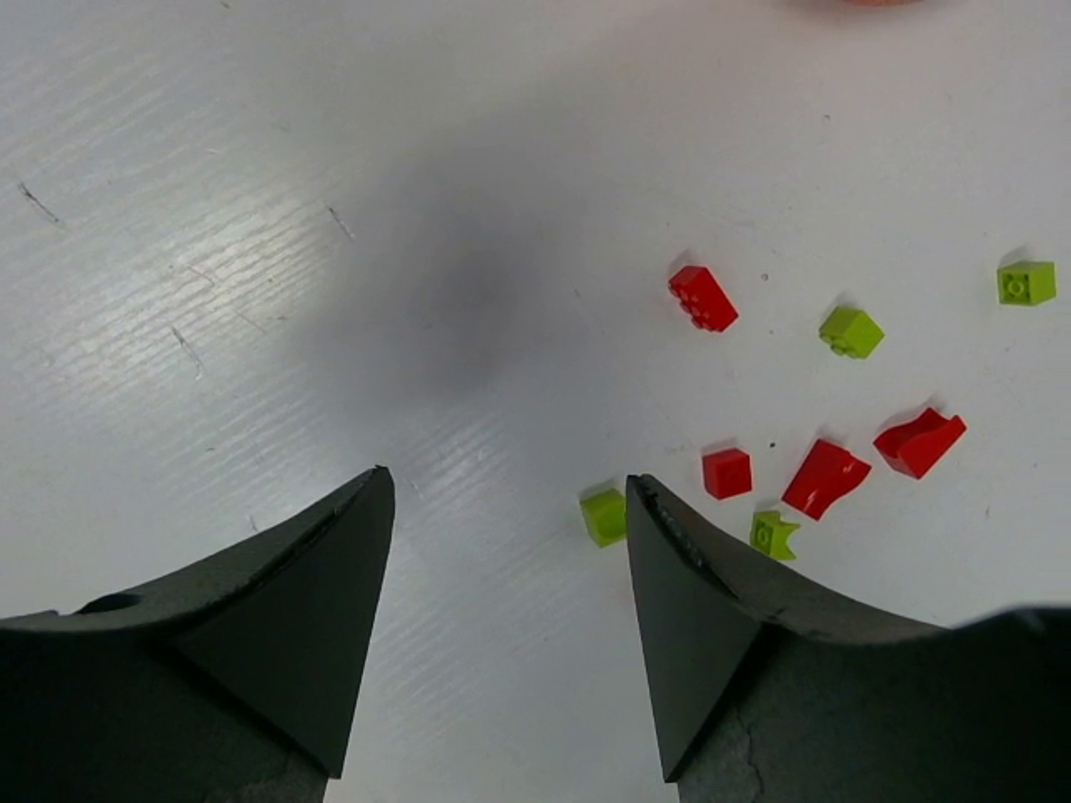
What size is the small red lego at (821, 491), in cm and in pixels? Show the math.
Physical size ~ 3.2 cm
Edge pixels: (807, 514), (846, 450)
Size in pixels = sqrt((846 - 807)**2 + (514 - 450)**2) = 75 px
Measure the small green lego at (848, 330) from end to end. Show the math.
Physical size ~ 2.1 cm
Edge pixels: (831, 316), (872, 350)
Size in pixels = sqrt((872 - 831)**2 + (350 - 316)**2) = 53 px
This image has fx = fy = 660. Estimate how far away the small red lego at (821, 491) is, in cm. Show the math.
Depth = focal length * physical size / size in pixels = 660 * 3.2 / 75 = 28.2 cm
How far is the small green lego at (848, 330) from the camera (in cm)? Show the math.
Depth = focal length * physical size / size in pixels = 660 * 2.1 / 53 = 26.2 cm
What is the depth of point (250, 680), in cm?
7.5
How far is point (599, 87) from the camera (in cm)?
22.6
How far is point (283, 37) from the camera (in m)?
0.199
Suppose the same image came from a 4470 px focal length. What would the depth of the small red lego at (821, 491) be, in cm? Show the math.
Depth = focal length * physical size / size in pixels = 4470 * 3.2 / 75 = 190.7 cm
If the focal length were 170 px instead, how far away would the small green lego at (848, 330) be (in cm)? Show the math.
Depth = focal length * physical size / size in pixels = 170 * 2.1 / 53 = 6.7 cm
